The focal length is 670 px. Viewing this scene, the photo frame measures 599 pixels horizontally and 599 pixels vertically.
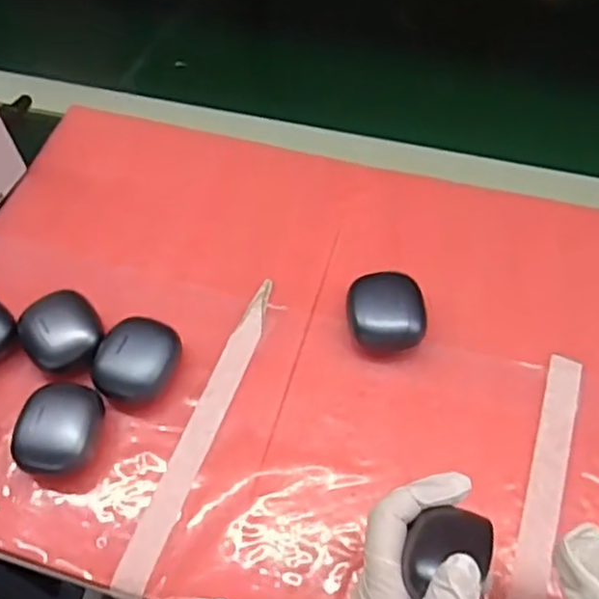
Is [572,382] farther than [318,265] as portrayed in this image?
No

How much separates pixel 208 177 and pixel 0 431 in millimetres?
244

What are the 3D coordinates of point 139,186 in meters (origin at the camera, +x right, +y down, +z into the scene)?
(-0.128, -0.090, 0.530)

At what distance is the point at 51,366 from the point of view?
1.421 ft

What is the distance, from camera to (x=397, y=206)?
0.528m

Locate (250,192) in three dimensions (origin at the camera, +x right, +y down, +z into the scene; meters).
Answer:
(-0.040, -0.085, 0.531)

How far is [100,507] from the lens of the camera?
399 mm

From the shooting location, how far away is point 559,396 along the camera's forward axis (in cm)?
42.9

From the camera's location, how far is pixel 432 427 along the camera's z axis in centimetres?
42.3

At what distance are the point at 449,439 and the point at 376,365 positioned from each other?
0.216ft

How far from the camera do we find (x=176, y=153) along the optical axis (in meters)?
0.553

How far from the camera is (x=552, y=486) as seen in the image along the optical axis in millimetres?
399

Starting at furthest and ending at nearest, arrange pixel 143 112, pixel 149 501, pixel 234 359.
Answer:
pixel 143 112, pixel 234 359, pixel 149 501

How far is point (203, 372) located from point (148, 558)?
4.65 inches

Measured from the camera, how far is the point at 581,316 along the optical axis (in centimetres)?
46.2

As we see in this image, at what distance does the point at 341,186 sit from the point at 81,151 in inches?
8.59

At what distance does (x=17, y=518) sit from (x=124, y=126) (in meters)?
0.330

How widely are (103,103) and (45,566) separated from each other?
1.296 ft

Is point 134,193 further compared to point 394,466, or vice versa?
point 134,193

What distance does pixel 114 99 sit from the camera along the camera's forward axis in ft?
1.984

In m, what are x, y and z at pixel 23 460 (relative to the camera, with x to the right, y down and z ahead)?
(-0.163, 0.095, 0.395)

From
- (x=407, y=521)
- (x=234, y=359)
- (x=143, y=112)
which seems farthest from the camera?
(x=143, y=112)

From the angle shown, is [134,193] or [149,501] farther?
[134,193]
